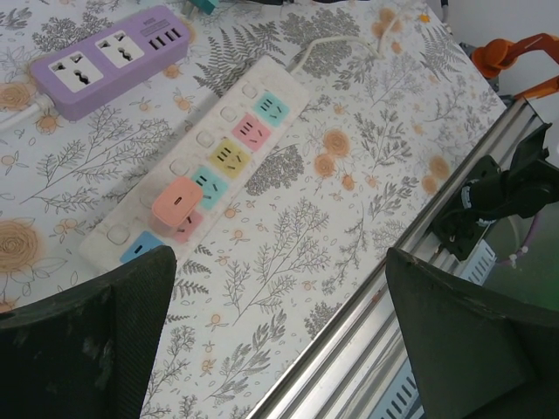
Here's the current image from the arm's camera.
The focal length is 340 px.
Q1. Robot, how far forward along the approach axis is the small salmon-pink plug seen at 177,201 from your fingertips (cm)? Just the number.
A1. 10.2

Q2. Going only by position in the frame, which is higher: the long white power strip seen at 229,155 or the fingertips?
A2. the long white power strip seen at 229,155

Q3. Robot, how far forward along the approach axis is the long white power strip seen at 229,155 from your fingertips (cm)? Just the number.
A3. 18.9

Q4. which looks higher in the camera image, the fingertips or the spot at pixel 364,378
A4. the fingertips

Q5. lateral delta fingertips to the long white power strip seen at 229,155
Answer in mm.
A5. left by 52

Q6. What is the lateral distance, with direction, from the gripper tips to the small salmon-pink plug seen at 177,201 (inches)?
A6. left by 3.3

